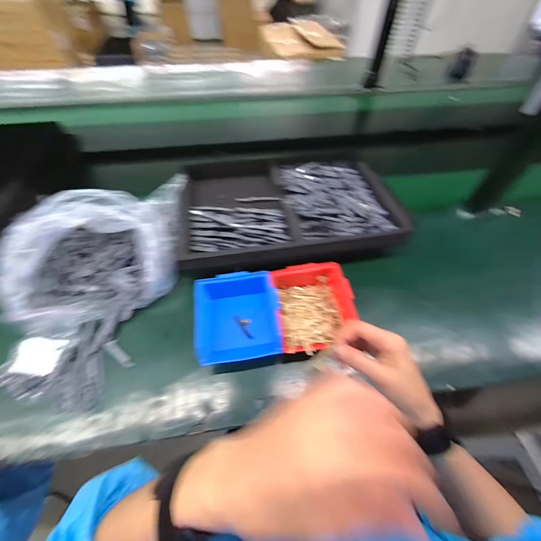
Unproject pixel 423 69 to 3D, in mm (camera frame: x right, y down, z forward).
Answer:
(680, -893, 1164)

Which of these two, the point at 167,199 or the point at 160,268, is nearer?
the point at 160,268

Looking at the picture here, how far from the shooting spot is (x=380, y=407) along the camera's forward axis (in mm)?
172

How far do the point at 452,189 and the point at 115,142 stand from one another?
92.6 centimetres

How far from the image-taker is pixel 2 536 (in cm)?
47.4

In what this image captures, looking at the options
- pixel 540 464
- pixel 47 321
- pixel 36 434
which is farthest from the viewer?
pixel 540 464

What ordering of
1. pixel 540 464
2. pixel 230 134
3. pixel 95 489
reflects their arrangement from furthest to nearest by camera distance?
pixel 230 134 → pixel 540 464 → pixel 95 489

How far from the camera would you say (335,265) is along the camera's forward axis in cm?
45.0

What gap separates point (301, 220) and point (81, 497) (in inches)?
18.67

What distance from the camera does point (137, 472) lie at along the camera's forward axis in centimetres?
29.1

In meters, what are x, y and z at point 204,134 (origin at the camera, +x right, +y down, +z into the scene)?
(-0.224, -0.458, 0.885)

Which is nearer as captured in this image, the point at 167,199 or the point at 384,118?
the point at 167,199

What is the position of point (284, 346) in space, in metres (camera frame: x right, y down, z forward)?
(0.022, 0.116, 0.401)

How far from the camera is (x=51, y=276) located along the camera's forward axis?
43.7cm

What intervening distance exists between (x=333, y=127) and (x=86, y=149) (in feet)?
2.802

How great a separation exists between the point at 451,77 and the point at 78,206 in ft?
5.068

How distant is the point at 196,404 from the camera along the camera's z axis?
0.391 metres

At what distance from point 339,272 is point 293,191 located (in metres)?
0.226

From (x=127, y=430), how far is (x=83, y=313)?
208 millimetres

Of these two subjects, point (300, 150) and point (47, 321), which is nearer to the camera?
point (47, 321)

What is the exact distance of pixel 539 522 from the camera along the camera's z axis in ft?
0.915

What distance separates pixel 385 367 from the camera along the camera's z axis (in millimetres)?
281

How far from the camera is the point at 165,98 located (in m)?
0.896
